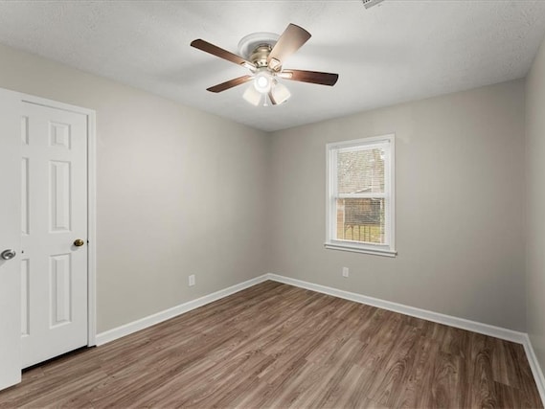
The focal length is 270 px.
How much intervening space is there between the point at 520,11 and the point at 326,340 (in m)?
2.92

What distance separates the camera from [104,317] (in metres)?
2.64

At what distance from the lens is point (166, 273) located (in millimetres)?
3135

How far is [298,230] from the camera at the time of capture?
4229 millimetres

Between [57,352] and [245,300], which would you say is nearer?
[57,352]

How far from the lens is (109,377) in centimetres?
212

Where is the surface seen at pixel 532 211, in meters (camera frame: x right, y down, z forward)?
(2.23, 0.06, 2.20)

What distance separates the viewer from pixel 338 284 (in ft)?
12.3

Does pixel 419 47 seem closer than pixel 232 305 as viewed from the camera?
Yes

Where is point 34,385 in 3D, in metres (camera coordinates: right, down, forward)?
(-1.75, 1.34, 2.05)

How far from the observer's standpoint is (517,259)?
2.48 metres

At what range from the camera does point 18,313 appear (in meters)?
2.08

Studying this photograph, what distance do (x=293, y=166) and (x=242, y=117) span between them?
1.09 metres

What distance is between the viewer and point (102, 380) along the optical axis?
82.3 inches

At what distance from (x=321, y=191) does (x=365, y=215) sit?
0.74 metres

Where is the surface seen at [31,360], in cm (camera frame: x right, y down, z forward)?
(-193, 125, 222)

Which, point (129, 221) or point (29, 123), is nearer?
point (29, 123)

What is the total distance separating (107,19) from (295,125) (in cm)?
278

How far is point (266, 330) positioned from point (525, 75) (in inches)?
139

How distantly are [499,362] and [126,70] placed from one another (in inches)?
162

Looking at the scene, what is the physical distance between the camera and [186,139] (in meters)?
3.33

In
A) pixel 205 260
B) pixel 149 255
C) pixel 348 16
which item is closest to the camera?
pixel 348 16

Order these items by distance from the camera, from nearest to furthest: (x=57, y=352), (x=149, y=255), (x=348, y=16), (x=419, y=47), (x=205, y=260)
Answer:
1. (x=348, y=16)
2. (x=419, y=47)
3. (x=57, y=352)
4. (x=149, y=255)
5. (x=205, y=260)
